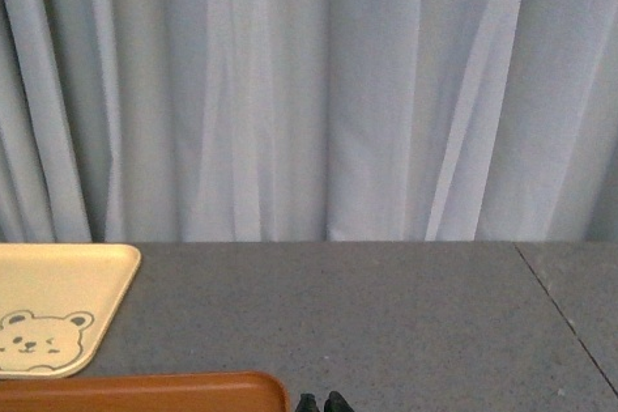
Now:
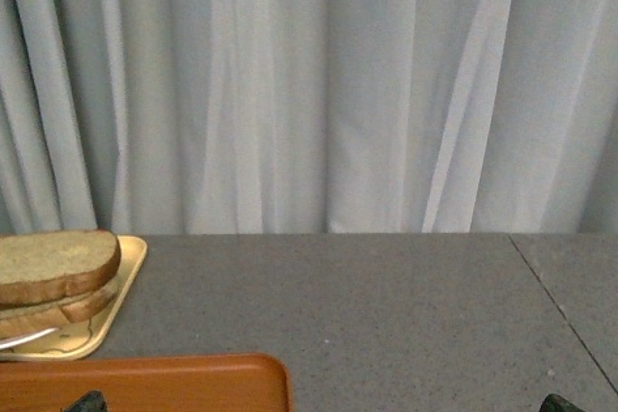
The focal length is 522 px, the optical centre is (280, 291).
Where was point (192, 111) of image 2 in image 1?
[188, 116]
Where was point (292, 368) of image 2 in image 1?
[290, 386]
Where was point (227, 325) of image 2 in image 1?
[224, 339]
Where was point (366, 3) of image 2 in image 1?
[369, 4]
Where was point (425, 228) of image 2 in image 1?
[428, 236]
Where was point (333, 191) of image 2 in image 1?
[334, 198]
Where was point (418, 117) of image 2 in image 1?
[422, 122]
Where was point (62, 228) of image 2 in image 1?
[53, 234]
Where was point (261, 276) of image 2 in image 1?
[259, 287]
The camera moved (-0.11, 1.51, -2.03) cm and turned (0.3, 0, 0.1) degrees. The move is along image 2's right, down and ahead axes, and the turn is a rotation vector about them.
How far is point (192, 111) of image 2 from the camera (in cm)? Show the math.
Match in image 1: (188, 116)
Lens distortion: small
Corrected for the turn = (188, 116) rotated by (-0.3, 0, -0.1) degrees = (188, 119)
Disparity in y = 119 - 111 = 8 px, too small to triangulate
Estimated depth ≈ 59.4 cm
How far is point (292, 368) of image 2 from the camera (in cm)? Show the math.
Match in image 1: (290, 386)
Lens distortion: small
Corrected for the turn = (290, 386) rotated by (-0.3, 0, -0.1) degrees = (290, 389)
Disparity in y = 389 - 368 = 21 px
Pixels from centre = 389 - 291 = 98 px
Depth = (focal length * move down - pixels from centre * move ahead) / disparity = (522 * 1.51 - 98 * (-2.03)) / 21 = (788.22 - (-198.94)) / 21 = 987.16 / 21 = 47.0 cm
